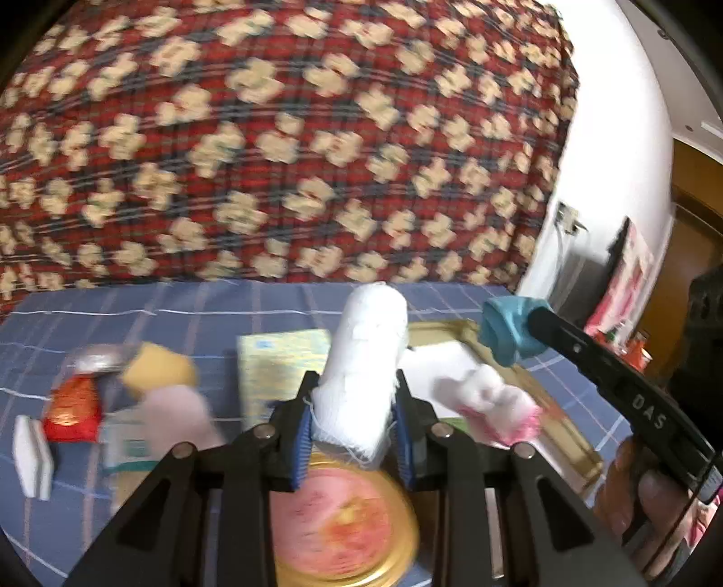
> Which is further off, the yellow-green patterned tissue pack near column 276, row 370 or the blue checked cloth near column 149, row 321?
blue checked cloth
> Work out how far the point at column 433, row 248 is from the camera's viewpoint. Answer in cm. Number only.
55.5
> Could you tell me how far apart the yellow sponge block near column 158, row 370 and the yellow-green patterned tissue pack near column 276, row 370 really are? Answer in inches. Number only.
4.6
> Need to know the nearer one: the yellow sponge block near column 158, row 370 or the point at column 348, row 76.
yellow sponge block near column 158, row 370
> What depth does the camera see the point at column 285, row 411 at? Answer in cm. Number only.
9.0
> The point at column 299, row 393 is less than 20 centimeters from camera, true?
yes
